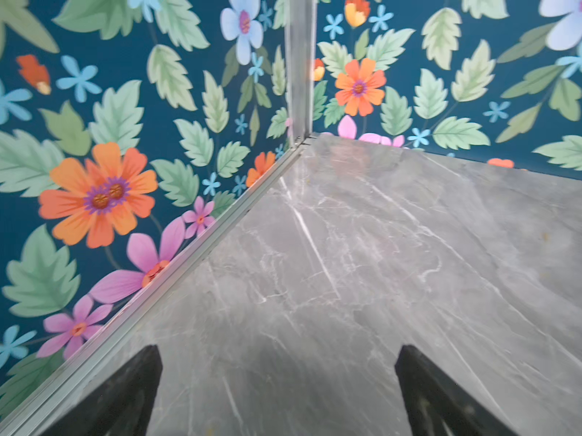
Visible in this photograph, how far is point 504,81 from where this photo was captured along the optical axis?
0.35 m

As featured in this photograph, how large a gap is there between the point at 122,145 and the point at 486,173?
467mm

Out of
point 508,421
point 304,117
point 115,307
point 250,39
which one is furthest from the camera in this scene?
point 304,117

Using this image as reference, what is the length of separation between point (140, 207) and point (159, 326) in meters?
0.12

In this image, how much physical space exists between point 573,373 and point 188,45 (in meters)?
0.42

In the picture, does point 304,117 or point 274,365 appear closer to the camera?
point 274,365

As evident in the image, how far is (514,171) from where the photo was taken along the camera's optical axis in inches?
14.43

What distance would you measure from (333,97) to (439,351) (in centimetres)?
41.9

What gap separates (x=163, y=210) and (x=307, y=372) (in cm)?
22.8

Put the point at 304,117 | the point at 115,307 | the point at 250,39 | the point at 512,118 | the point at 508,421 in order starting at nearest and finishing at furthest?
the point at 508,421
the point at 115,307
the point at 250,39
the point at 512,118
the point at 304,117

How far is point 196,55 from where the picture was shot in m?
0.27

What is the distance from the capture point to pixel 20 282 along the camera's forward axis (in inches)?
7.46

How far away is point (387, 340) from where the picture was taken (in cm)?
19.6

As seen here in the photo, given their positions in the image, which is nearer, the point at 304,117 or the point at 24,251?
the point at 24,251

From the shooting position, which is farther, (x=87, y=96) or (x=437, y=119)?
(x=437, y=119)

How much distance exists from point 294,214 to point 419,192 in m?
0.17

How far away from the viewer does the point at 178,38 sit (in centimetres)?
25.2

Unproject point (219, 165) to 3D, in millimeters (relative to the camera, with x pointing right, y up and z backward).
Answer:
(-104, 71, -350)

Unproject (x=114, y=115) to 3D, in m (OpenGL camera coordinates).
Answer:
(-0.160, 0.088, -0.218)

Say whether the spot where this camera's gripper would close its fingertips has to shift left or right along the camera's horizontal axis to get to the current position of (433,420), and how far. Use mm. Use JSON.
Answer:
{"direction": "right", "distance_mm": 49}

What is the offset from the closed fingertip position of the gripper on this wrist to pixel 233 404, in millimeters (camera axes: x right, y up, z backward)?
(-37, -70, -72)

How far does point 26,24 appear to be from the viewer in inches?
6.29

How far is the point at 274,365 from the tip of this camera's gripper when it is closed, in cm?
10.5

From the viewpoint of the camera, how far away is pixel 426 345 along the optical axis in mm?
192

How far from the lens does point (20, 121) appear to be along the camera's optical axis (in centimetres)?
16.8

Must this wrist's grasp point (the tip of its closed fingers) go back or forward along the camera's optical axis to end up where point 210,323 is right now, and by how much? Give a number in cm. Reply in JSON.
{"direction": "forward", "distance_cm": 11.7}

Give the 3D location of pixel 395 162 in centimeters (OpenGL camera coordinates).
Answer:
(16.7, 8.4, -39.9)
